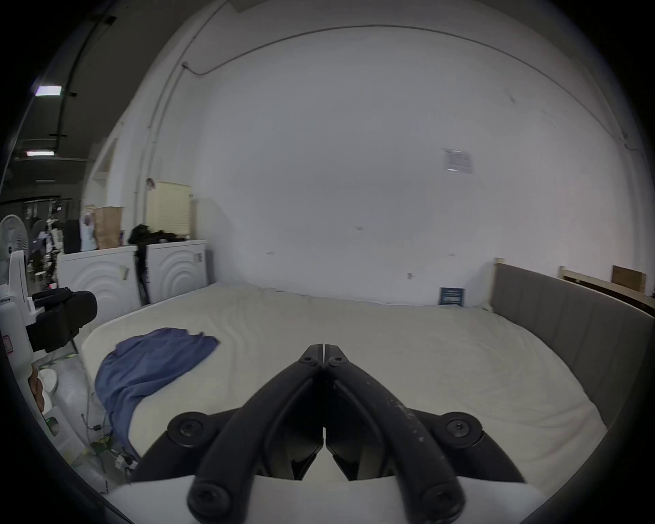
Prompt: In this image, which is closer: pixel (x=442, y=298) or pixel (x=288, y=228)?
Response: pixel (x=442, y=298)

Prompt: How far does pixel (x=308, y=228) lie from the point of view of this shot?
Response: 1.29m

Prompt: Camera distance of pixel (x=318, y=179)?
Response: 1.23m

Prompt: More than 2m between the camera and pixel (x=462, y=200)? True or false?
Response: false

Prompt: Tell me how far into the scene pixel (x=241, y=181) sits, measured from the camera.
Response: 1.38m

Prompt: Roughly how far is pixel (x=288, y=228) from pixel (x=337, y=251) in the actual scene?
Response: 0.38m

